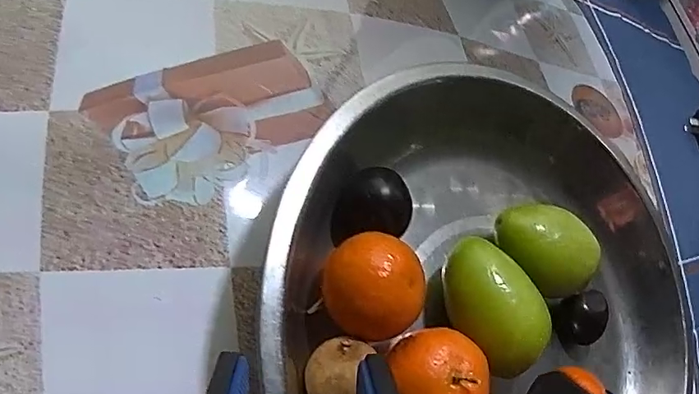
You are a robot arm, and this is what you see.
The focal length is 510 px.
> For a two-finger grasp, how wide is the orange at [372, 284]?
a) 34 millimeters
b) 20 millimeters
a)
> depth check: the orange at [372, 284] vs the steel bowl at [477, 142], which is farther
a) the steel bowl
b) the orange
a)
